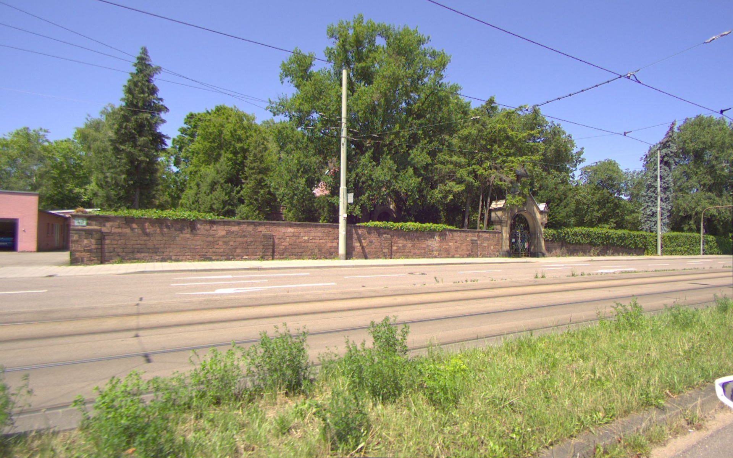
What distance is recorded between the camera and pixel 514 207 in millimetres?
28975

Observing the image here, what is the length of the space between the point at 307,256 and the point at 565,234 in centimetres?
2306

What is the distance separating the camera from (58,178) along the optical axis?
75522 millimetres

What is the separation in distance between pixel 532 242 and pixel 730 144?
38.4m

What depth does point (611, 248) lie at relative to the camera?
118 feet

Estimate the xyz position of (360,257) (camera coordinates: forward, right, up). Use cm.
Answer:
(2035, -48, -135)

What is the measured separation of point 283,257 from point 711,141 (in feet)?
191

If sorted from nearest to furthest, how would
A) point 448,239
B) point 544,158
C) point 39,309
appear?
1. point 39,309
2. point 448,239
3. point 544,158

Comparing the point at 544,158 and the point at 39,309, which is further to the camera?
the point at 544,158

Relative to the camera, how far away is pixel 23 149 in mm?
72665

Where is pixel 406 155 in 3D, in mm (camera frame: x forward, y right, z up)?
(31239, 3056, 6097)

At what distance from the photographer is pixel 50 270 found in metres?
13.1

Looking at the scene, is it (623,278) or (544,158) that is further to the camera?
(544,158)

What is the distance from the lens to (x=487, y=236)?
2752cm

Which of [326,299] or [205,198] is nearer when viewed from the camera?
[326,299]

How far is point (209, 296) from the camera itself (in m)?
9.18

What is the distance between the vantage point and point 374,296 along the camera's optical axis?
31.7 feet

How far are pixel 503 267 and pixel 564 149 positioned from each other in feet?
65.5

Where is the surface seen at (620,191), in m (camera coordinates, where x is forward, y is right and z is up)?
(51.36, 34.31, 5.24)

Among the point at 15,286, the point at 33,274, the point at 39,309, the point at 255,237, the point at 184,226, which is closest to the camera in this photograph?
the point at 39,309

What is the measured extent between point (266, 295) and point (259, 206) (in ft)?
119

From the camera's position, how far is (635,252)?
35.8 meters

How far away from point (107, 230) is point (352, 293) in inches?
494
